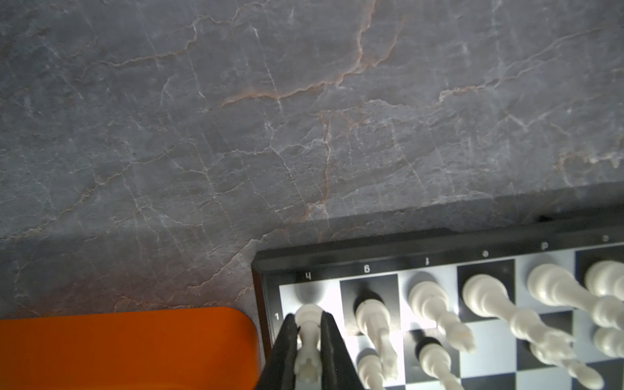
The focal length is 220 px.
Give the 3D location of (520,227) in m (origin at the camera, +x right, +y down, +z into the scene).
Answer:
(0.114, 0.015, 0.118)

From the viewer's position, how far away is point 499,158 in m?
0.126

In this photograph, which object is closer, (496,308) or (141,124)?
(496,308)

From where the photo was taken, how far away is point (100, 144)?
0.409 feet

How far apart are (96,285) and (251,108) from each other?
0.139 m

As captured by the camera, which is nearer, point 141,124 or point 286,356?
point 286,356

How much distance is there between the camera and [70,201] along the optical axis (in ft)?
0.421

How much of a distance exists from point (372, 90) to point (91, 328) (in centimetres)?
20.2

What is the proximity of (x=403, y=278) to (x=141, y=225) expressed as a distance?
0.153 metres

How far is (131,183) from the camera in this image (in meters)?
0.127

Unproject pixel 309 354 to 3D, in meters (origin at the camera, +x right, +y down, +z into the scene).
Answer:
(0.000, 0.052, 0.078)

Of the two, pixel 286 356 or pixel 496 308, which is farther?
pixel 496 308

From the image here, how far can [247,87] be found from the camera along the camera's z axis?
0.398ft

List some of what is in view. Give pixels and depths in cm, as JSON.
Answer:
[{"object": "orange tray", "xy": [118, 348], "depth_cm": 10.6}, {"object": "white rook", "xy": [308, 334], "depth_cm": 8.4}]

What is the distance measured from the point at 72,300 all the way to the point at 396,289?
0.644ft

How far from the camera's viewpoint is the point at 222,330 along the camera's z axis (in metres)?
0.119

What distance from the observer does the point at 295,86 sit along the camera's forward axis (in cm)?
12.1

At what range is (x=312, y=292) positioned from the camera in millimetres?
118
